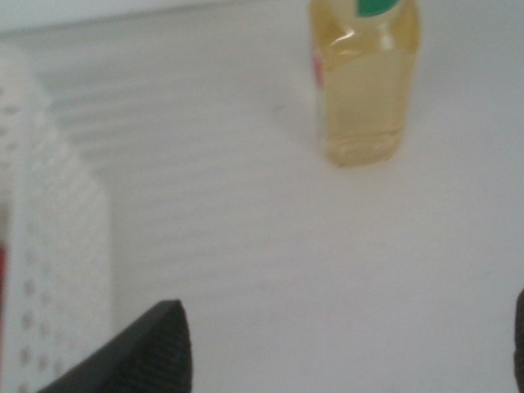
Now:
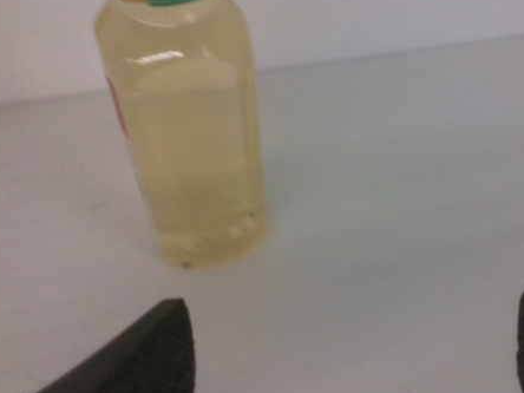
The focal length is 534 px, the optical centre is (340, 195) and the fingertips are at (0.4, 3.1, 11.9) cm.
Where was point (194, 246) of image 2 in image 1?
[348, 153]
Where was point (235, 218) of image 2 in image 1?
[380, 136]
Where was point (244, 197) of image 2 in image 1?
[389, 122]
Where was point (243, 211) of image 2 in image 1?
[387, 131]
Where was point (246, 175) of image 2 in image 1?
[394, 110]
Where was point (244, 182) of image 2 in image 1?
[391, 114]
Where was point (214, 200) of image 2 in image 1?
[368, 126]
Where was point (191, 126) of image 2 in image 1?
[366, 86]
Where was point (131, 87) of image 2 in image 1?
[333, 68]
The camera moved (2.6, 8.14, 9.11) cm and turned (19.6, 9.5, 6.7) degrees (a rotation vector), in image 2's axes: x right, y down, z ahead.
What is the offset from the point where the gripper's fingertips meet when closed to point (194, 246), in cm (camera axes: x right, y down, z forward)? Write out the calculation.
Same point in image 1: (348, 153)
Lens distortion: small
Corrected for the turn = (348, 153) rotated by (-19.6, -9.5, -6.7) degrees = (263, 344)
Parallax in y = 344 - 246 = 98 px
Pixels from centre = 344 - 195 = 149 px
Depth = (focal length * move down - pixels from centre * move ahead) / parallax = (534 * 8.14 - 149 * 9.11) / 98 = (4346.76 - 1357.39) / 98 = 2989.37 / 98 = 30.5 cm
Right of the camera = (x - centre x) * depth / focal length = (194 - 340) * 30.5 / 534 = -8.3 cm
Down from the camera = (y - centre y) * depth / focal length = (246 - 195) * 30.5 / 534 = 2.9 cm
Offset = (right, down, depth) - fingertips = (-8.3, 2.9, 30.5) - (0.4, 3.1, 11.9) = (-8.7, -0.2, 18.6) cm
Between the fingers? no
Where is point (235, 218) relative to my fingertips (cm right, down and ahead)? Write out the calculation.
Same point in image 1: (380, 136)
Lens distortion: small
Corrected for the turn = (380, 136) rotated by (-19.6, -9.5, -6.7) degrees = (294, 322)
Parallax in y = 322 - 218 = 104 px
Pixels from centre = 322 - 195 = 127 px
Depth = (focal length * move down - pixels from centre * move ahead) / parallax = (534 * 8.14 - 127 * 9.11) / 104 = (4346.76 - 1156.97) / 104 = 3189.79 / 104 = 30.7 cm
Right of the camera = (x - centre x) * depth / focal length = (235 - 340) * 30.7 / 534 = -6.0 cm
Down from the camera = (y - centre y) * depth / focal length = (218 - 195) * 30.7 / 534 = 1.3 cm
Offset = (right, down, depth) - fingertips = (-6.0, 1.3, 30.7) - (0.4, 3.1, 11.9) = (-6.4, -1.8, 18.8) cm
Between the fingers? no
